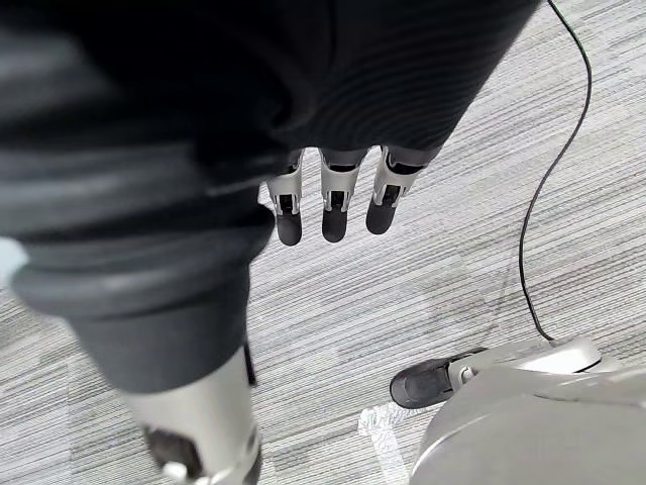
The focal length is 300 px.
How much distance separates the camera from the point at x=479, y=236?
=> 21.8 inches
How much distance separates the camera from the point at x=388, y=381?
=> 21.6 inches
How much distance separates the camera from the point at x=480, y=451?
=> 5.8 inches
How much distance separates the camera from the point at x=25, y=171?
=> 1.6 inches
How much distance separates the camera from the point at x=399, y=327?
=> 22.1 inches
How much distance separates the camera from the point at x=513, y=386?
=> 7.7 inches
